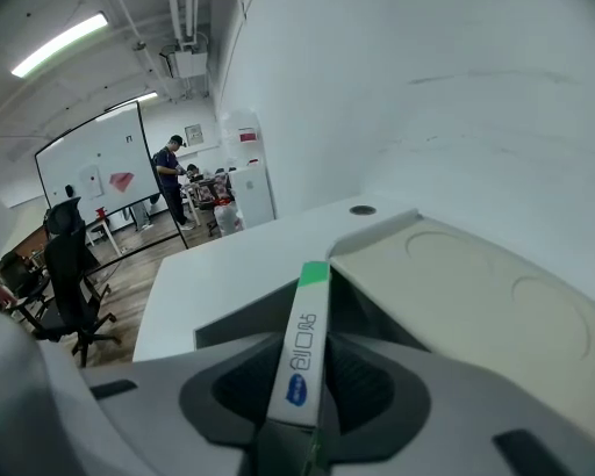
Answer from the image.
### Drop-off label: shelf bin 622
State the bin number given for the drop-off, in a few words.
Bin 622

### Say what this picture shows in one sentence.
A gripper holds a slim white box with a green end above a white table beside a beige tray, with a whiteboard, office chairs and a standing person in the room behind.

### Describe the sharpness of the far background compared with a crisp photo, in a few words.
Somewhat soft and grainy

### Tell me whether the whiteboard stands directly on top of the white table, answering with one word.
No

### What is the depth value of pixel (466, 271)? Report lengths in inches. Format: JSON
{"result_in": 3.9}

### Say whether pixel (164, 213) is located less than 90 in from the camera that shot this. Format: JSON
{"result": false}

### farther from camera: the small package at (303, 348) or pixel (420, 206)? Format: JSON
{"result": "pixel (420, 206)"}

